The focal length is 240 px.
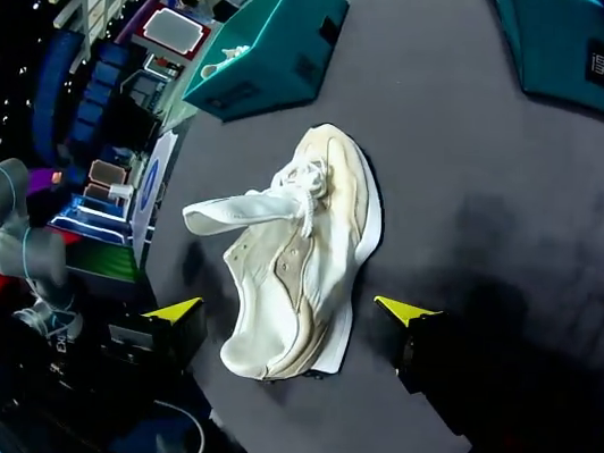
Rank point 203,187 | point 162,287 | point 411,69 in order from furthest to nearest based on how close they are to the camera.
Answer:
point 162,287 → point 203,187 → point 411,69

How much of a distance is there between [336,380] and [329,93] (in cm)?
40.4

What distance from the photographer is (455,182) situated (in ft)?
0.65

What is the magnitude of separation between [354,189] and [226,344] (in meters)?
0.19

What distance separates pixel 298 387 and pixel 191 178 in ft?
2.12

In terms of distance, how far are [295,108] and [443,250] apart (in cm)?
33.6

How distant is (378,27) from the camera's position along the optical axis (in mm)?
295

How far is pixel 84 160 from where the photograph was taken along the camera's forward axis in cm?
452.1

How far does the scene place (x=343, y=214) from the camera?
0.22 metres

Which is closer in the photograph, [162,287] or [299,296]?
[299,296]

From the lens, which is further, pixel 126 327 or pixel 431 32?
pixel 431 32

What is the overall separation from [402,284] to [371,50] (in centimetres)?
34.5

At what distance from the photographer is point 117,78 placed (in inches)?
171.45

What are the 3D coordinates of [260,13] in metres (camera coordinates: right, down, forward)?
(-0.100, -0.560, 0.440)

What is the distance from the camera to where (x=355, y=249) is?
228 millimetres

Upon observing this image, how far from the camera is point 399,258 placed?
226 millimetres

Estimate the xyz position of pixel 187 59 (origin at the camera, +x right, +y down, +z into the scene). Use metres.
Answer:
(-3.423, -5.075, 5.432)

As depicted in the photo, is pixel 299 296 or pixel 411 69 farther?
pixel 411 69

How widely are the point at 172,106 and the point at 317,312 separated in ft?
23.46

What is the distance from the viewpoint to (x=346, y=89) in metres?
0.32

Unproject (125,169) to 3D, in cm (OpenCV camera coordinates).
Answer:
(-502.5, -157.8, 539.8)

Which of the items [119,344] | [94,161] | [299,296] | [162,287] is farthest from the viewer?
[94,161]

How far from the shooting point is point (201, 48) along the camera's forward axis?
17.924 feet
